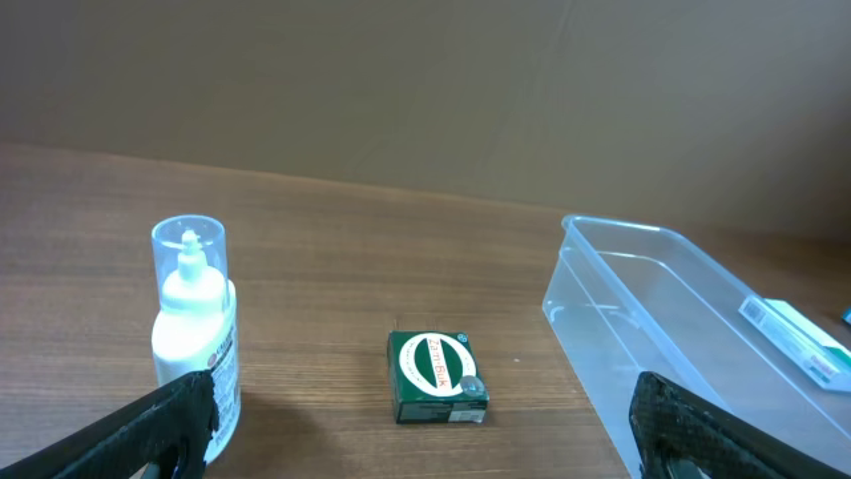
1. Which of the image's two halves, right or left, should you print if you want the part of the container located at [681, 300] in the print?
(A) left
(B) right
(B)
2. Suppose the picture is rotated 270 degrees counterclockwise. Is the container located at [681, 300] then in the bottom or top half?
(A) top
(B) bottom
(B)
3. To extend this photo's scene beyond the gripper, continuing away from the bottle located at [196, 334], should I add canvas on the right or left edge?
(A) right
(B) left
(A)
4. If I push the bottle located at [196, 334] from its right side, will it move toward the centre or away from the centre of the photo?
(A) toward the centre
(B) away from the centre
(B)
